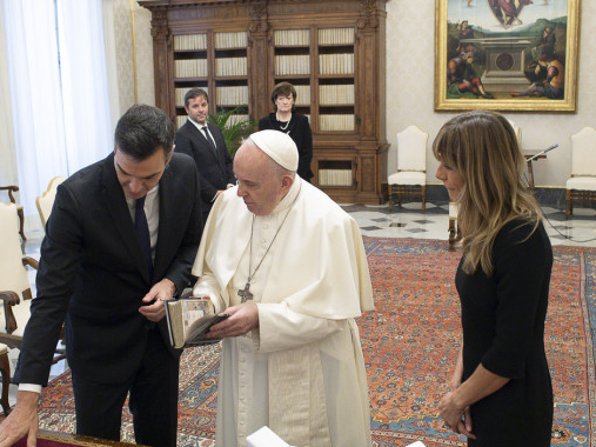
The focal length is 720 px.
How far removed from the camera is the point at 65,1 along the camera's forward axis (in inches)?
434

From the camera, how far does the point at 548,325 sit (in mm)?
5819

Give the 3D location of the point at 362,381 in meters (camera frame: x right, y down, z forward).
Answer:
(0.23, 0.56, 2.57)

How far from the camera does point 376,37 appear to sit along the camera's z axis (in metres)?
11.4

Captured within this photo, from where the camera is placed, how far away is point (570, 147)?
1132 centimetres

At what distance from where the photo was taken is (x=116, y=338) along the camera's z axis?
2.44 metres

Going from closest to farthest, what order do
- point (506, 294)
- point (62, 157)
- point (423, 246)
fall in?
point (506, 294)
point (423, 246)
point (62, 157)

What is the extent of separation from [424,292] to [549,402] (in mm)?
4718

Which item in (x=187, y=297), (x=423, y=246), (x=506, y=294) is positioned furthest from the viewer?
(x=423, y=246)

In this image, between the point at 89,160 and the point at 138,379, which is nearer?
the point at 138,379

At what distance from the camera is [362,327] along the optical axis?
5897 millimetres

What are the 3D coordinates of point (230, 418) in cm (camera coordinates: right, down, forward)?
(-24, 69, 257)

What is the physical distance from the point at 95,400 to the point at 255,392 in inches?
21.3

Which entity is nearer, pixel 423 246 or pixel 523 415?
pixel 523 415

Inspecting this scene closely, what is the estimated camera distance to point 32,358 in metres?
2.19

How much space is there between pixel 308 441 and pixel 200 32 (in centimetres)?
1079

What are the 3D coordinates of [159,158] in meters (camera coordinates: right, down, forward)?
(-0.43, -0.20, 2.24)

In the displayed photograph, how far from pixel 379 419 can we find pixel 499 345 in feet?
7.98

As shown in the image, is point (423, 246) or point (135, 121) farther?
point (423, 246)

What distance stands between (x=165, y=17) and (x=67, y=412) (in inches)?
370

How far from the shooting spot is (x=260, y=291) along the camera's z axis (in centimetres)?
245

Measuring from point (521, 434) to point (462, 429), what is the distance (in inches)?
7.6

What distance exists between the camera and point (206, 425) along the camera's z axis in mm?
4245
